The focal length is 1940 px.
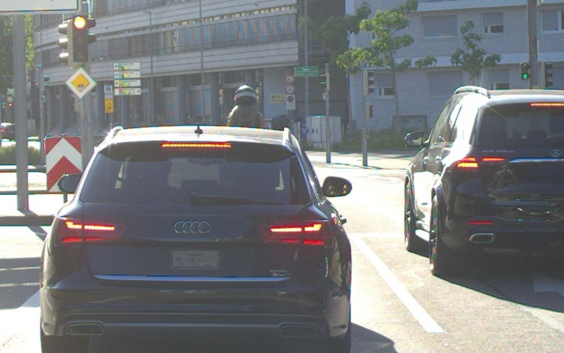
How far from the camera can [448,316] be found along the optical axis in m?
14.7

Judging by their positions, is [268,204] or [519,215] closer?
[268,204]

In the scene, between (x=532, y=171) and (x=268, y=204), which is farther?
(x=532, y=171)

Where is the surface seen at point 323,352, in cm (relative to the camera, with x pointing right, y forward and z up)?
(24, 1121, -101)

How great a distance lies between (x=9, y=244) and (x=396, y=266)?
5296mm

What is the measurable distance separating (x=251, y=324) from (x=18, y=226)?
600 inches

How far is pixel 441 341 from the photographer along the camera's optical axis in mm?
12990

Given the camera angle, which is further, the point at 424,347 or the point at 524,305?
the point at 524,305

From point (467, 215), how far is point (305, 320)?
7.08 meters

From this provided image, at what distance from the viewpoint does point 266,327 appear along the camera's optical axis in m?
10.6

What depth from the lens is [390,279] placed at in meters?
17.6

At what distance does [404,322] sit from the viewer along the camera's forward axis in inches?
562

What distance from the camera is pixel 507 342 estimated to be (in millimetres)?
12955

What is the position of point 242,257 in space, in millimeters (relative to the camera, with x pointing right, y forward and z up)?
(-218, 10701, -442)

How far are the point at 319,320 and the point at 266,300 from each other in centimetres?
33

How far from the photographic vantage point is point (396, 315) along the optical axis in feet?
47.8

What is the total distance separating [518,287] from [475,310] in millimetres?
2161

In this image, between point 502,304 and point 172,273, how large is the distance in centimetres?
574

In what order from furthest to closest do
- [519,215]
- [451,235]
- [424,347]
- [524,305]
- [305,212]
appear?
[451,235], [519,215], [524,305], [424,347], [305,212]

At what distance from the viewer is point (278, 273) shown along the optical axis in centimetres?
1064

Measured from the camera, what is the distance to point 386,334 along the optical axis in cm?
1346

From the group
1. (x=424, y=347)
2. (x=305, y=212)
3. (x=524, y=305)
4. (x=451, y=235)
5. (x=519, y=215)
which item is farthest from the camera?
(x=451, y=235)

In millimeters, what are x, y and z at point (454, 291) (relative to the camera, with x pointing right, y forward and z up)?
(1483, 16657, -982)
